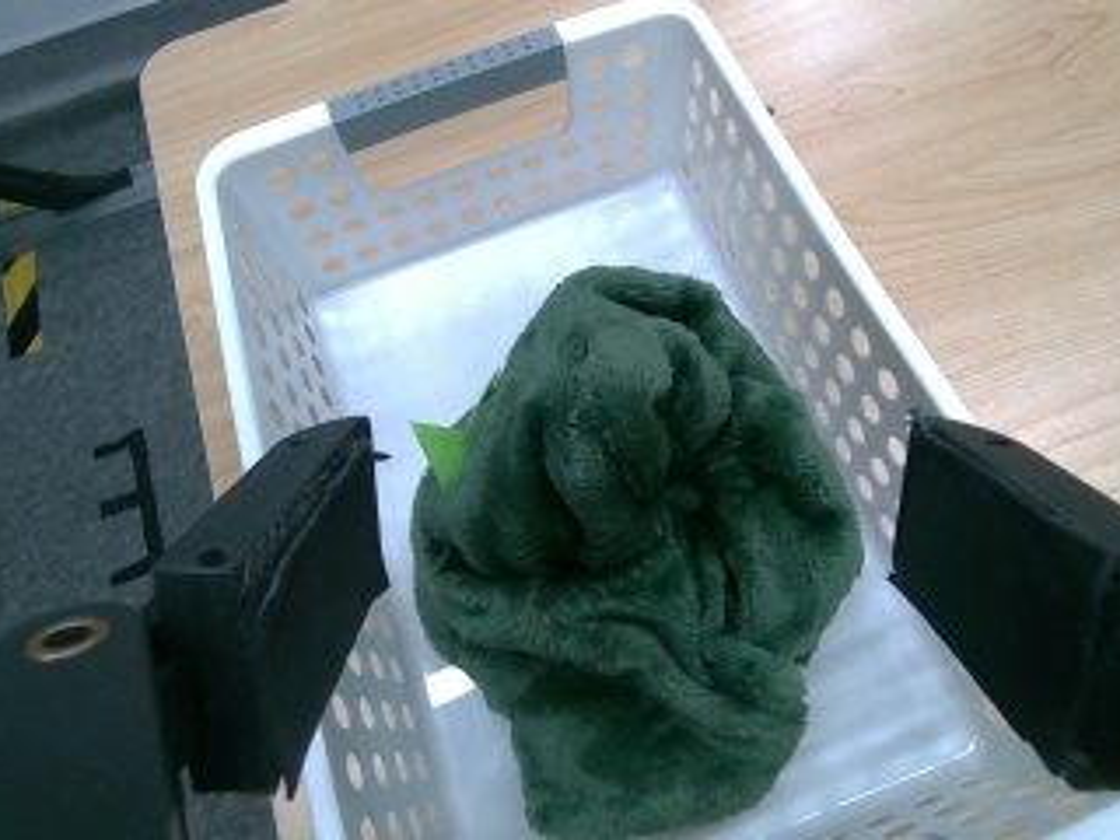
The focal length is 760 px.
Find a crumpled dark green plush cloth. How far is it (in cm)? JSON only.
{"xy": [642, 540], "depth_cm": 17.3}
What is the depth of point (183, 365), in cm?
102.5
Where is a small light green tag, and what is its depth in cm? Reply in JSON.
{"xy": [439, 449], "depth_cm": 19.5}
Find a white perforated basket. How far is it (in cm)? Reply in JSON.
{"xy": [264, 246], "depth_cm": 26.5}
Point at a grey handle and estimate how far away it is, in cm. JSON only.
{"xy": [453, 89], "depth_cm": 24.9}
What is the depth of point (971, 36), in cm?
32.9
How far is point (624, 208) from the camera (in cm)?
30.6
